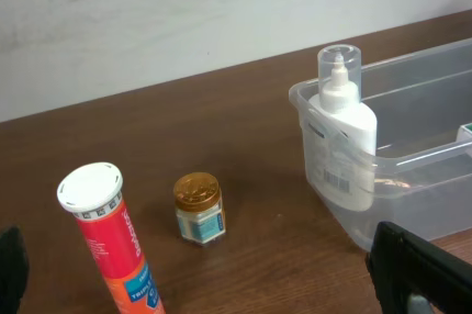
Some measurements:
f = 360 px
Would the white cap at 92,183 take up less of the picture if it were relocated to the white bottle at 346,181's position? Yes
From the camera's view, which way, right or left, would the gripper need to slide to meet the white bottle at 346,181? Right
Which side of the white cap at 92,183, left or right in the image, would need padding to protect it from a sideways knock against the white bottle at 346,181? Right
